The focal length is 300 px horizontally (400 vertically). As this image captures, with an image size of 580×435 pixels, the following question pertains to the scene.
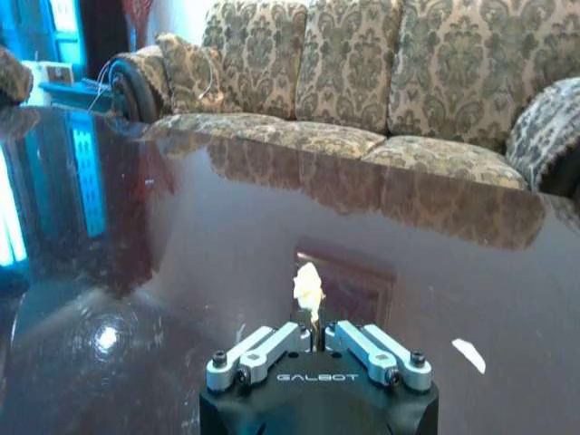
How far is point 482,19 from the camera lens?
1.271 meters

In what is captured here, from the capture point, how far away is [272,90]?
1751 mm

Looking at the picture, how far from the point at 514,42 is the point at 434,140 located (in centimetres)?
42.5

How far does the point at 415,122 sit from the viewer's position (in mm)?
1409

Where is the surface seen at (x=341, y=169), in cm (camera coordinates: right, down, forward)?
(10.0, -8.0, 59.7)

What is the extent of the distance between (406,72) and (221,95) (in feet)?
3.315

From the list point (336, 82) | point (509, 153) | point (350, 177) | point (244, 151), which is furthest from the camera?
point (336, 82)

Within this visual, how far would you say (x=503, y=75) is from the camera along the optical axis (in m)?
1.248

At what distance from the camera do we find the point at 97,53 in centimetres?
248.9

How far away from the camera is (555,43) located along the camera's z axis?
1172 mm

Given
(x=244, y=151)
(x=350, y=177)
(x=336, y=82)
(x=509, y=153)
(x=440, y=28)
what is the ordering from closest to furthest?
1. (x=350, y=177)
2. (x=244, y=151)
3. (x=509, y=153)
4. (x=440, y=28)
5. (x=336, y=82)

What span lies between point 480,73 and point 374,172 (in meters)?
1.038

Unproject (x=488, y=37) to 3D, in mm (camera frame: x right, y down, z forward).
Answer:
(852, -600, 1262)

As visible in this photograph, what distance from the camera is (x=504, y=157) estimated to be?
3.812ft

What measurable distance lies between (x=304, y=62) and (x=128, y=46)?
1946 millimetres

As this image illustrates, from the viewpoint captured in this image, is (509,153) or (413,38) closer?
(509,153)

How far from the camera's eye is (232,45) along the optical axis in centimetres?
185.5

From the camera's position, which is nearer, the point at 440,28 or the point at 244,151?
the point at 244,151

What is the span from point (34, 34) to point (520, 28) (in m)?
3.724

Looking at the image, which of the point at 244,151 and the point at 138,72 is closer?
the point at 244,151

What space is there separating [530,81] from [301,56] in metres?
1.093

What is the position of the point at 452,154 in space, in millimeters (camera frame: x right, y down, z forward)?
(553, -176, 1008)

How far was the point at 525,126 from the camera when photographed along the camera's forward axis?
3.673 ft
